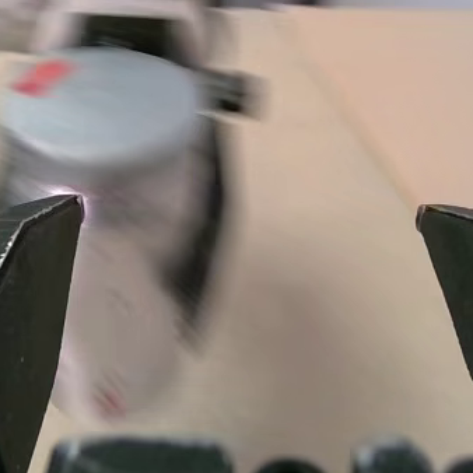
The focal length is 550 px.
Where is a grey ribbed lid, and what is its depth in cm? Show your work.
Position in the image: (118, 114)
Edge pixels: (4, 137), (198, 86)
Apparent size = √((198 - 4)² + (137 - 86)²) = 201 px
Actual size ≈ 4.7 cm
Depth = focal length · actual size / apparent size = 550 · 4.7 / 201 = 12.9 cm
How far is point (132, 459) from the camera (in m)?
0.05
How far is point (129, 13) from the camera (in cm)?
17.0
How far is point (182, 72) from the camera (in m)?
0.14
